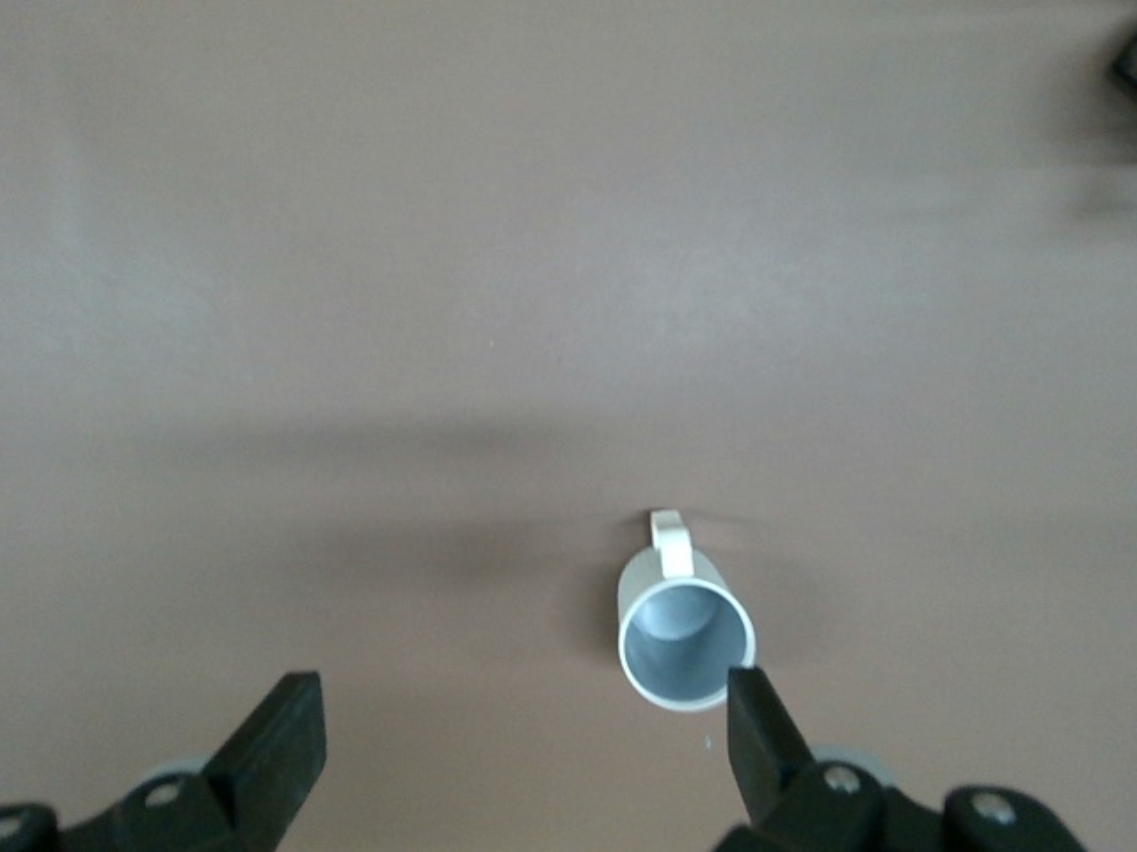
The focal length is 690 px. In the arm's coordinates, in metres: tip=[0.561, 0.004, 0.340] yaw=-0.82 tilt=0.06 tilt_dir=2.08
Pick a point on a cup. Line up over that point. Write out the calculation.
Cup: pixel (684, 629)
Spot straight below the gripper: (578, 463)
Gap right in the picture ≈ 0.076 m
Gap up in the picture ≈ -0.120 m
Picture right, in the arm's axes = (cos(yaw), sin(yaw)) = (cos(-0.82), sin(-0.82)) = (0.682, -0.731)
Picture up, in the arm's axes = (-sin(yaw), cos(yaw)) = (0.731, 0.682)
Move = gap right × picture right + gap up × picture up = 0.076 × (0.682, -0.731) + (-0.120) × (0.731, 0.682) = (-0.036, -0.137) m
Target = tip + move = (0.561, 0.004) + (-0.036, -0.137) = (0.525, -0.133) m
Distance to move = √((-0.036)² + (-0.137)²) = 0.142 m
Lined up before moving (within 0.02 m)? 0.142 ≥ 0.02, so no
